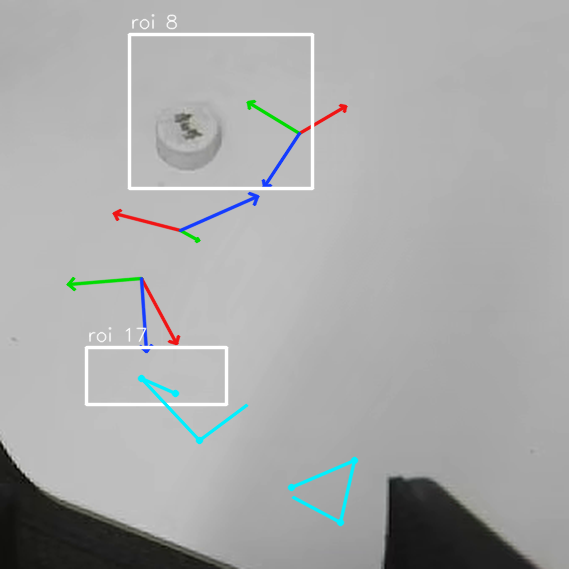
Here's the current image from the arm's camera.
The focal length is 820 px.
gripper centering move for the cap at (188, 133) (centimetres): left: 0.1, then up: 1.7
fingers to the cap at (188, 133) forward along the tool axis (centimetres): 28.5
